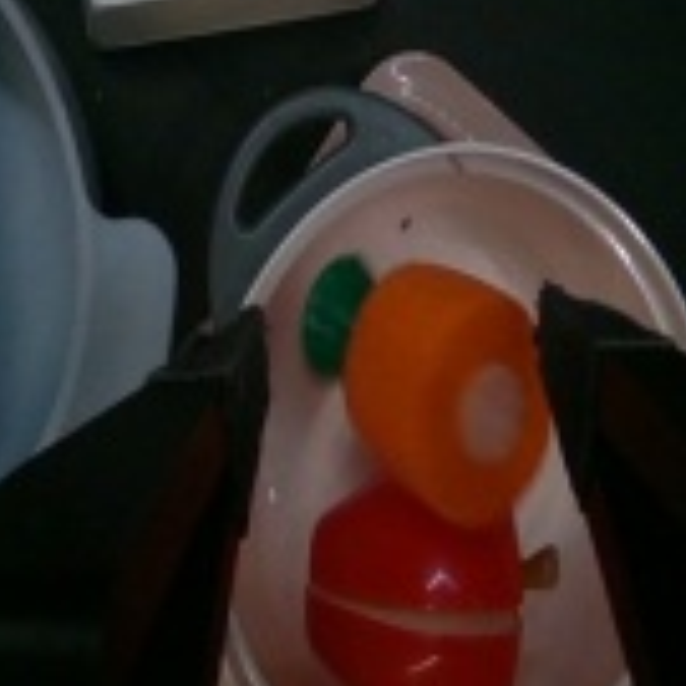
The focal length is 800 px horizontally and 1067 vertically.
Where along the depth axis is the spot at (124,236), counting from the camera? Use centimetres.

That's 17.9 cm.

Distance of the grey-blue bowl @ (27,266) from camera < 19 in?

Yes.

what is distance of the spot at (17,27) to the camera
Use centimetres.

16.9 cm or so.

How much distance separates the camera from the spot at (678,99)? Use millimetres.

235 mm, roughly.

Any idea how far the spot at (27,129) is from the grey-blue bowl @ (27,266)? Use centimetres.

About 2.8 cm, straight-line.

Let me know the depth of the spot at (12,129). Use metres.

0.219 m or so.

